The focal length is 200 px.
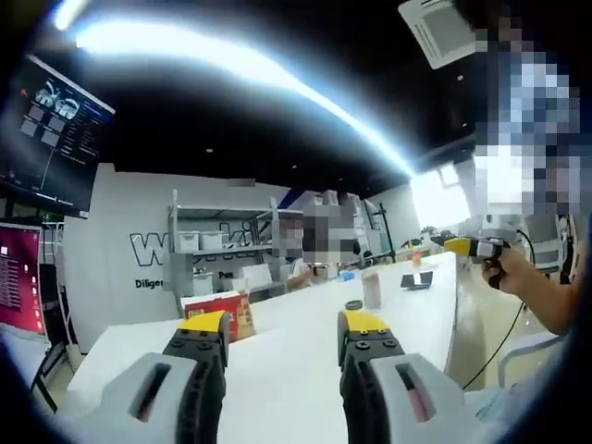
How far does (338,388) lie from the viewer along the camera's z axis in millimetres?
267

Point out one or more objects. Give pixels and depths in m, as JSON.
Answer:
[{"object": "long white table", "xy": [277, 361], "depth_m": 0.425}, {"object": "red coffee box", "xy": [242, 320], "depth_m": 0.638}, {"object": "pale cup", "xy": [372, 289], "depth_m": 0.736}]

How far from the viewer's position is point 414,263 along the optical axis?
1311mm

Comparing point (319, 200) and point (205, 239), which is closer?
point (205, 239)

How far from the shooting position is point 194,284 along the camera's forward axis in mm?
1983

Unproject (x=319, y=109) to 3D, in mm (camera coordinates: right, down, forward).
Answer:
(393, -1524, 2247)

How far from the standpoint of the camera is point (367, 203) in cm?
222.0

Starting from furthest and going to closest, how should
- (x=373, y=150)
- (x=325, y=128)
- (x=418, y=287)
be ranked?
1. (x=373, y=150)
2. (x=325, y=128)
3. (x=418, y=287)

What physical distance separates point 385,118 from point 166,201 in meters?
3.581

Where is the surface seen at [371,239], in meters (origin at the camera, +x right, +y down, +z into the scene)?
(2.238, 0.401, 5.030)

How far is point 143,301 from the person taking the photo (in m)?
1.934

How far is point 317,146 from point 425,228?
273.6cm

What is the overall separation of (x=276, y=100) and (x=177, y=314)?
3.096m

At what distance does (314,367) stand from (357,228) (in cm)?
477.9

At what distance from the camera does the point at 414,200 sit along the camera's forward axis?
4.498 m

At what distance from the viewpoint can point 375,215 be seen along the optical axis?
2.259 meters

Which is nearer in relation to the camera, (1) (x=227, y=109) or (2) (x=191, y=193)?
(1) (x=227, y=109)

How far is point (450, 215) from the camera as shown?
3684mm
